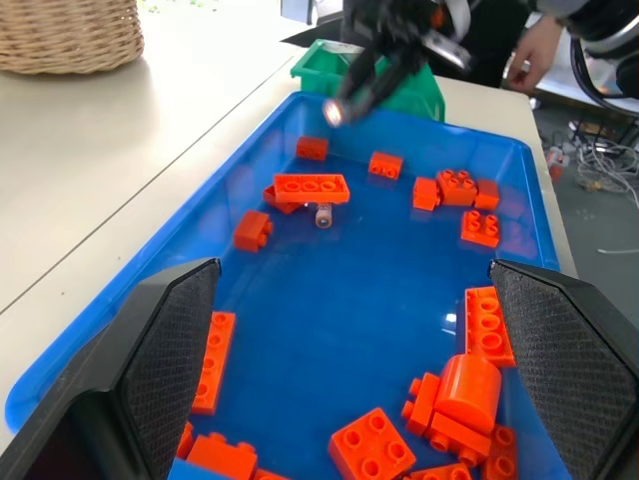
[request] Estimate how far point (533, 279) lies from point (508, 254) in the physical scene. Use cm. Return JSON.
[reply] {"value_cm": 22.9}
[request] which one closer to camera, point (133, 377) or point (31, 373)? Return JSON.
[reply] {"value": "point (133, 377)"}
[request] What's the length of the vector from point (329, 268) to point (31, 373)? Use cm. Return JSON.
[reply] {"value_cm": 18.3}
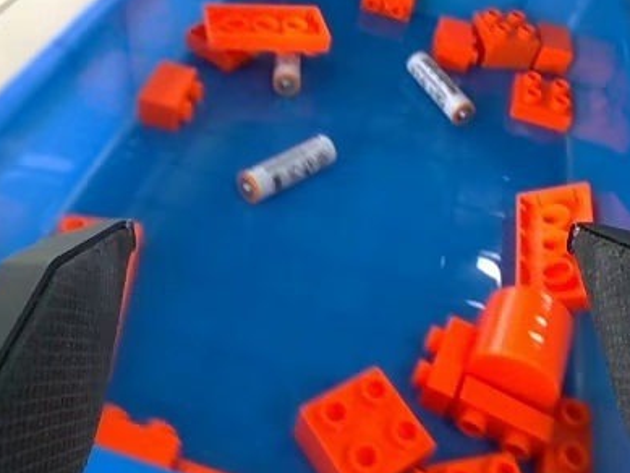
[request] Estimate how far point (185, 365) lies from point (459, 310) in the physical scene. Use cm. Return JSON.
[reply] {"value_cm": 10.3}
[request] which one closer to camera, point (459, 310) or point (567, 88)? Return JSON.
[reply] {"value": "point (459, 310)"}
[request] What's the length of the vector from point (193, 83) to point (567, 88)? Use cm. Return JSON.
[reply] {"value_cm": 18.9}
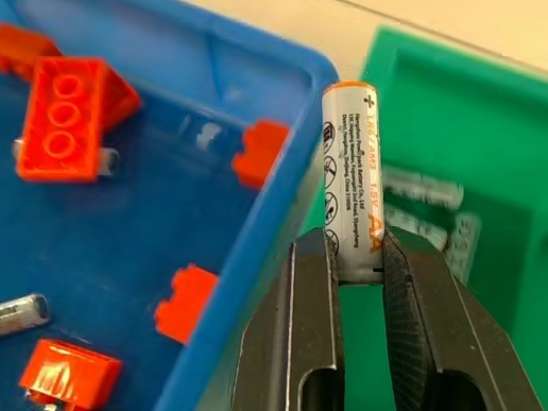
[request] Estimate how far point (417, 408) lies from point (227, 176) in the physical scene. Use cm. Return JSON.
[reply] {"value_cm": 16.3}
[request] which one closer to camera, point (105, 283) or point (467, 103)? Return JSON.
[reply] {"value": "point (467, 103)"}
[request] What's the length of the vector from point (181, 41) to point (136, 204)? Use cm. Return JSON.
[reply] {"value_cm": 7.9}
